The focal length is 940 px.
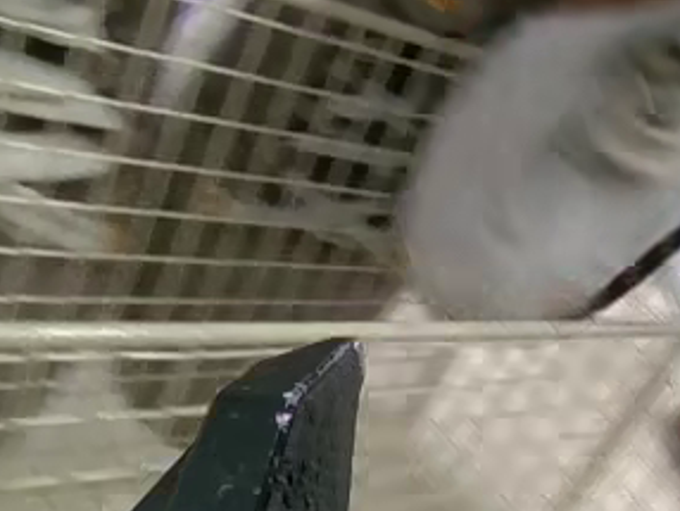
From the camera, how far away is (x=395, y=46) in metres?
0.237

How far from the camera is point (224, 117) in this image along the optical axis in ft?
0.777

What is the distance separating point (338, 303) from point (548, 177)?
112 mm

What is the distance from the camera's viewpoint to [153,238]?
253mm

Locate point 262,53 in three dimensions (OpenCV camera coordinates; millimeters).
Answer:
(-17, -48, 228)

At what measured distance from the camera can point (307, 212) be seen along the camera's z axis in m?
0.269

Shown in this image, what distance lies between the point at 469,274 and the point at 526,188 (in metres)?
0.024

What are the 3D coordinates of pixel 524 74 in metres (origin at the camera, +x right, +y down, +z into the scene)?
(0.038, -0.038, 0.192)

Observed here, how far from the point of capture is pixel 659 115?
19.0cm

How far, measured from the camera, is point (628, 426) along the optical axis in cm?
27.9

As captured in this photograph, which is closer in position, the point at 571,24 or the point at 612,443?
the point at 571,24

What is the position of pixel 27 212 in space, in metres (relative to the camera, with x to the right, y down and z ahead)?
(-0.068, -0.009, 0.218)

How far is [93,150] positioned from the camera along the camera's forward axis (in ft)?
0.723

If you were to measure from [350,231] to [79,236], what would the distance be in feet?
0.261

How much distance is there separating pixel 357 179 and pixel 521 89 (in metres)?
0.083

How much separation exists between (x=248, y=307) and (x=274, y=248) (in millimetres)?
21

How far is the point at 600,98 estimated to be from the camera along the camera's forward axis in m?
0.189

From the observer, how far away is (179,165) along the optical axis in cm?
24.0

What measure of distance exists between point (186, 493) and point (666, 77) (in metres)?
0.149
